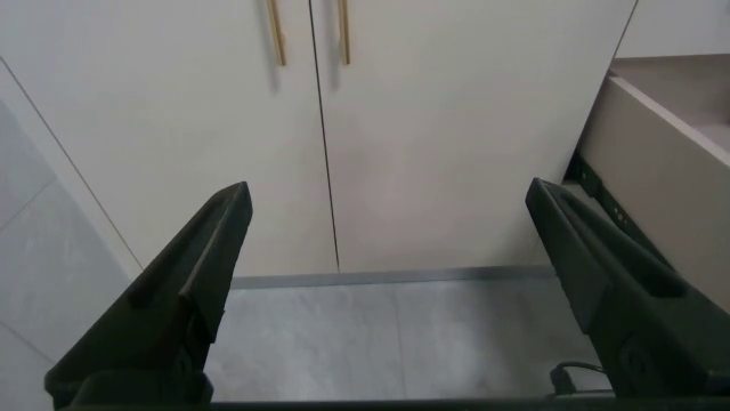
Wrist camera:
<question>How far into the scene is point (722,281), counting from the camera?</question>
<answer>Depth: 411 mm.</answer>
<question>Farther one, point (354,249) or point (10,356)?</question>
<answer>Point (354,249), it's more distant.</answer>
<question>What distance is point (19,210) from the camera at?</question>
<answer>Maybe 520 mm.</answer>
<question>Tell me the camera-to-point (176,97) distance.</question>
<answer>Looks like 518 mm.</answer>
